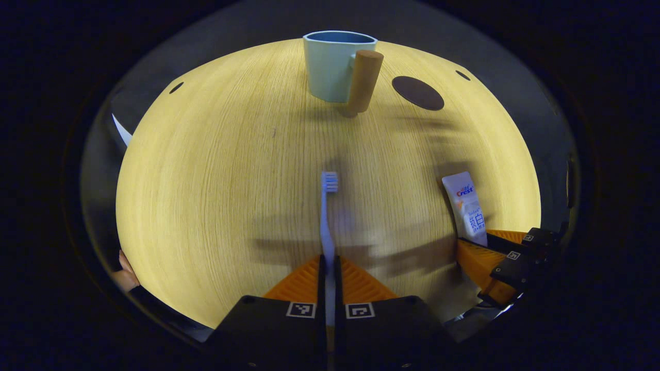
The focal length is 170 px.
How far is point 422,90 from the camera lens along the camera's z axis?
21.9cm

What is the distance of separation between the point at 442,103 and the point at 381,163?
21.9 cm

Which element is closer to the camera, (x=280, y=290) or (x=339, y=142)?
(x=280, y=290)

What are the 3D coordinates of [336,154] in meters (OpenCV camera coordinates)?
(0.008, -0.043, 0.177)

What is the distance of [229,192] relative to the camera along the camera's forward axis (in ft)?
0.530

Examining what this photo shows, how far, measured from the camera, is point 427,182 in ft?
0.558

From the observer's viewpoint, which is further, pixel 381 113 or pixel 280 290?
pixel 381 113

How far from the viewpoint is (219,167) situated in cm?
17.0

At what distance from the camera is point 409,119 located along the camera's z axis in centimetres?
19.3

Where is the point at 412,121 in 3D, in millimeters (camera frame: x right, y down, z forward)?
(116, -107, 192)

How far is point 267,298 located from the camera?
68mm

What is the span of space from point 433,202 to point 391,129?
11.4 cm

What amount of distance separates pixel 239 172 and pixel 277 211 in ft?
0.233

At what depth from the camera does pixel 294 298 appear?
0.245 ft

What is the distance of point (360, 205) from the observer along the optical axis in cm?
16.1

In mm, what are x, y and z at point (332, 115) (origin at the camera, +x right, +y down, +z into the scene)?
(4, -107, 192)

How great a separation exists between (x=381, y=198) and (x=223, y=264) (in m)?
0.196

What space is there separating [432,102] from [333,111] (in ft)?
0.618

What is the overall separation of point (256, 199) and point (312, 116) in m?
0.134

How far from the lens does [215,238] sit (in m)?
0.148

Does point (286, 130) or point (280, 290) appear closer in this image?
point (280, 290)
